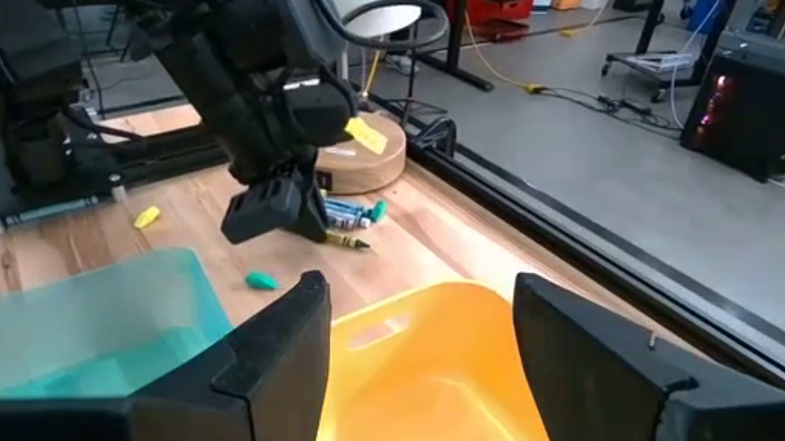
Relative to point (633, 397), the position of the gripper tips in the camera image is higher.
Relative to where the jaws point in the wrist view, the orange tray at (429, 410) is 7.1 inches down.
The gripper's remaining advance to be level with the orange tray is 6.3 inches.
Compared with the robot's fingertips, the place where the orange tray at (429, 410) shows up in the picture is lower.
